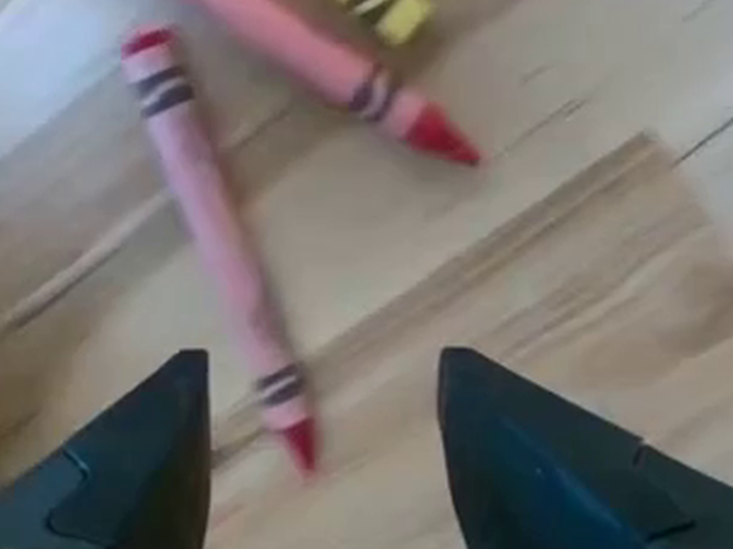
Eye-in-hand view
(1) I wonder if the spot at pixel (538, 494) is further away from the camera than the spot at pixel (397, 68).
Solution: no
(2) What's the straight distance from the spot at pixel (397, 68) over to the spot at pixel (697, 47)? Round it.
Solution: 5 cm
(3) i need the depth for the spot at pixel (211, 540)
Round it.
Solution: 17 cm
(4) Depth check: which is nearer the camera, the spot at pixel (146, 538) or the spot at pixel (313, 68)?
Solution: the spot at pixel (146, 538)
(5) Could you check if the spot at pixel (405, 361) is closer to the camera than 10 cm?
Solution: no
